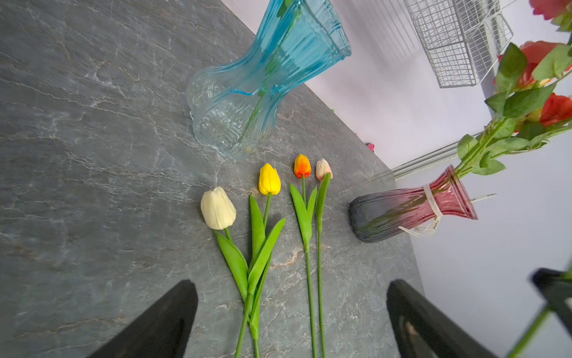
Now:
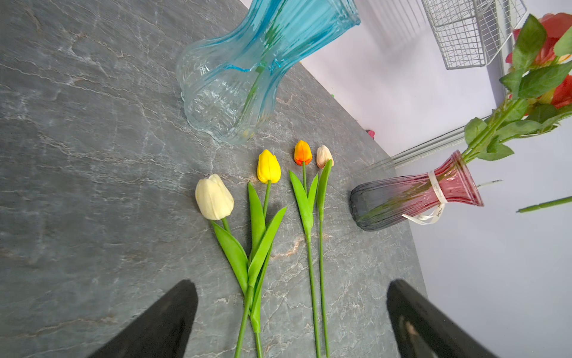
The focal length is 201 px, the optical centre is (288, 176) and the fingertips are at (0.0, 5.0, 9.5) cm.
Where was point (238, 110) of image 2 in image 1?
[242, 127]
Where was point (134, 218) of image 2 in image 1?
[145, 226]
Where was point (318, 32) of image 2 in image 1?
[313, 63]
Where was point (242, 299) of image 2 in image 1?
[242, 306]
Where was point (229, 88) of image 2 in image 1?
[236, 107]
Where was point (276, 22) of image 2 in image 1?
[277, 55]
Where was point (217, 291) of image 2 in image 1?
[218, 297]
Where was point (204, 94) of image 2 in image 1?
[212, 114]
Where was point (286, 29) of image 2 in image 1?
[285, 60]
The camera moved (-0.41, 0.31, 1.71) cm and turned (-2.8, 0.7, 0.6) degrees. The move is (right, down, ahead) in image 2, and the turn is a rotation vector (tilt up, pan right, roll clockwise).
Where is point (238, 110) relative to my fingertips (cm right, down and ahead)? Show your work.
Match in image 1: (242, 127)
Lens distortion: small
Corrected for the turn = (242, 127) rotated by (2.8, -0.7, -0.6) degrees = (238, 117)
Parallax in y = 117 − 110 = 7 px, too small to triangulate
Depth by eye ≈ 21.9 cm
Right of the camera ≈ -5.4 cm
Down from the camera ≈ -6.8 cm
Offset = (right, down, depth) − fingertips = (-5.4, -6.8, 21.9) − (0.0, 5.0, 9.5) = (-5.4, -11.8, 12.4) cm
Between the fingers? no
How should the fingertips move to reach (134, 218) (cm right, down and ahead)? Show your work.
Match in image 1: (145, 226)
Lens distortion: small
Corrected for the turn = (145, 226) rotated by (2.8, -0.7, -0.6) degrees = (143, 218)
Parallax in x = 143 − 134 = 9 px, too small to triangulate
Depth by eye ≈ 17.8 cm
Right of the camera ≈ -13.7 cm
Down from the camera ≈ 3.5 cm
Offset = (right, down, depth) − fingertips = (-13.7, 3.5, 17.8) − (0.0, 5.0, 9.5) = (-13.7, -1.5, 8.3) cm
Between the fingers? no
